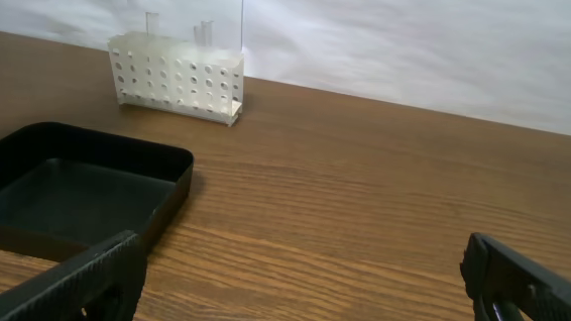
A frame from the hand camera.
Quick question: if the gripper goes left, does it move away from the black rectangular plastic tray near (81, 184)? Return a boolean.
false
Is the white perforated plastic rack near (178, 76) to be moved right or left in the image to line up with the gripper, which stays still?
right
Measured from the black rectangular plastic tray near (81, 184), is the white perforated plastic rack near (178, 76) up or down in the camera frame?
up
